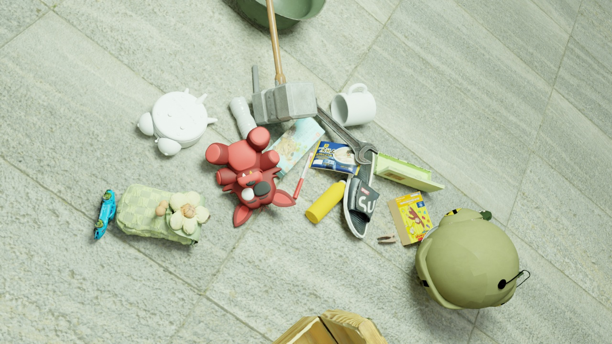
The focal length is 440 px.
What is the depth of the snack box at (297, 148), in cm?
112.4
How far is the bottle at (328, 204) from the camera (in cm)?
112.1
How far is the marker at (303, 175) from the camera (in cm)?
113.2
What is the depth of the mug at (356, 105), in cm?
119.9
